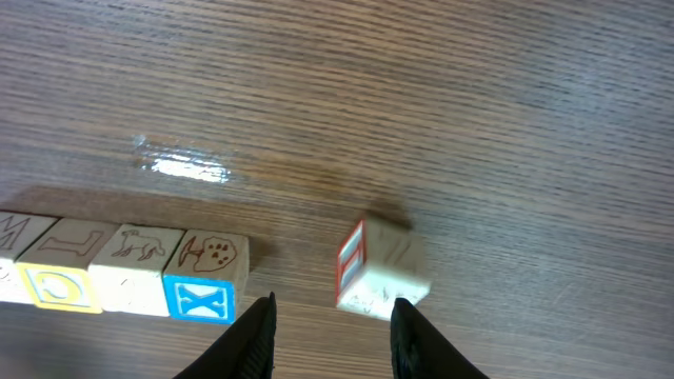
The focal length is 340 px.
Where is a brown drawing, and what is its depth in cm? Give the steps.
Position in the image: (137, 242)
Edge pixels: (122, 242), (164, 249)
Span in pixels = sqrt((164 - 122)**2 + (249 - 242)**2) = 43 px
Actual span ~ 1.9 cm
Distance = focal length * actual span / span in pixels = 340 * 1.9 / 43 = 15.0 cm
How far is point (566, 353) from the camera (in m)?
0.221
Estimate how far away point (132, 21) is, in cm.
11.6
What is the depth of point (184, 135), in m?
0.139
